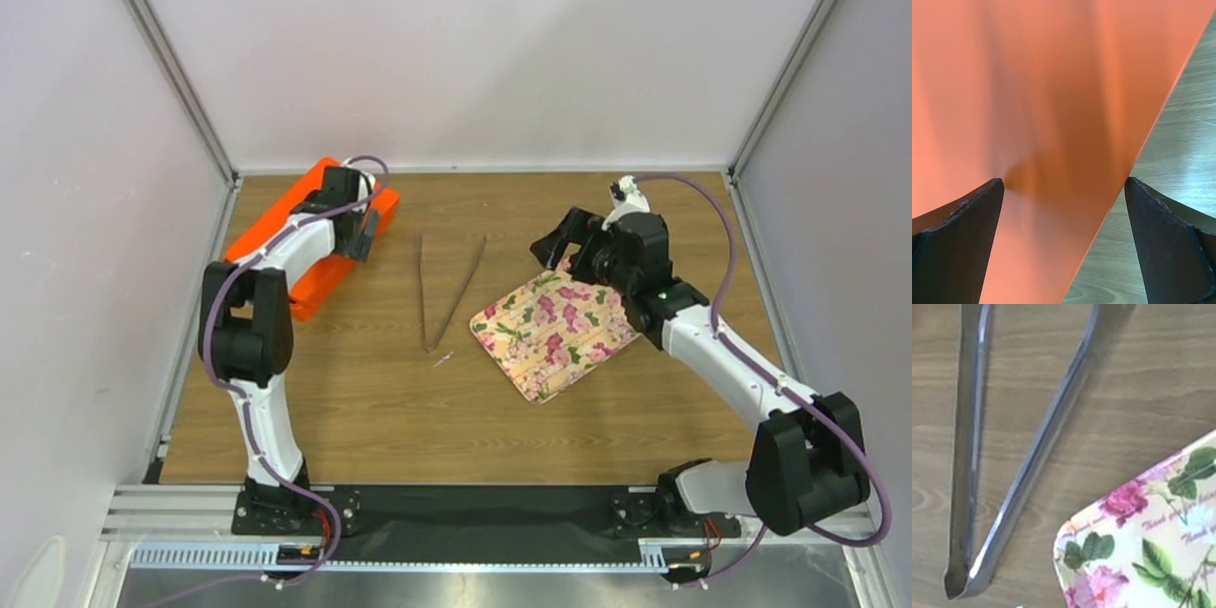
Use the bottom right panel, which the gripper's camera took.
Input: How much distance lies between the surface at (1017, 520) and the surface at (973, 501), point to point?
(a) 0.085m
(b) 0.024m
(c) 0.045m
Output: (c)
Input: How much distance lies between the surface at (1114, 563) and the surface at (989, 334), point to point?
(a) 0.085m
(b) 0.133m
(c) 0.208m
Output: (c)
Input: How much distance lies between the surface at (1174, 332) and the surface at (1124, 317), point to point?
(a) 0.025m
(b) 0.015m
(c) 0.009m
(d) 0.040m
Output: (d)
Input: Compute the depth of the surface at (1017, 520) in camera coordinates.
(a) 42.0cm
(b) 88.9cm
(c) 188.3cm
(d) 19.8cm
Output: (a)
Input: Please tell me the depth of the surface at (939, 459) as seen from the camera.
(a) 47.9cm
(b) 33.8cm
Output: (a)
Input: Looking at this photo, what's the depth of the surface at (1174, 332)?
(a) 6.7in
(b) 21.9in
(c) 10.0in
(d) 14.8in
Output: (d)
